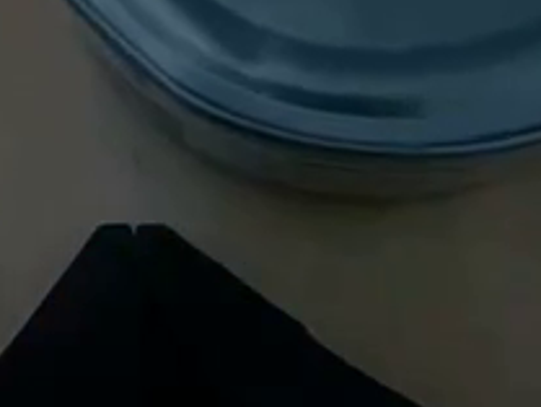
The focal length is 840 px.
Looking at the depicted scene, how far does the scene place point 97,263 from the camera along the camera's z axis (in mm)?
90

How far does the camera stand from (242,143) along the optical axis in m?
0.102

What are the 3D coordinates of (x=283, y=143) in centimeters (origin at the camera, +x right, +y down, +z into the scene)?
(0.1, -0.7, 9.9)

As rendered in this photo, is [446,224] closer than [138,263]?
No

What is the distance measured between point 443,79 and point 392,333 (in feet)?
0.109

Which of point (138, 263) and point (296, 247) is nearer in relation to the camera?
point (138, 263)

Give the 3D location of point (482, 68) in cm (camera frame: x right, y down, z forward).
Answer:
(2.2, -1.5, 9.9)

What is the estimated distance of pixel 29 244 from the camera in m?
0.113

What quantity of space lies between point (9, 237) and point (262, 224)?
3.4cm

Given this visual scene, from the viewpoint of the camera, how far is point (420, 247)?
115mm

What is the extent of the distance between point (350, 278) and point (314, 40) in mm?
32

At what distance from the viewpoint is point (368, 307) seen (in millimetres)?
113

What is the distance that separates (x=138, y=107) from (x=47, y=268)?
0.025 metres

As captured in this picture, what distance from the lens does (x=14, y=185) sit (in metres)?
0.114

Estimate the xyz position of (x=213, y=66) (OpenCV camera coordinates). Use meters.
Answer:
(-0.007, -0.016, 0.097)

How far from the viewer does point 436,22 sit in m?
0.100

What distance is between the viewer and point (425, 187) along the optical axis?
11.3cm

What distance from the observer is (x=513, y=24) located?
0.100m
